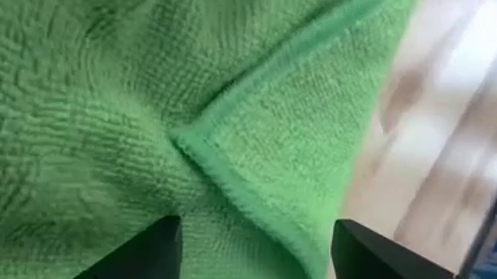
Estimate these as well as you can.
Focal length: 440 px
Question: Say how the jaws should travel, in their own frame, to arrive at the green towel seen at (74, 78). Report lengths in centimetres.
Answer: 3.9 centimeters left, then 4.2 centimeters up, then 1.1 centimeters back

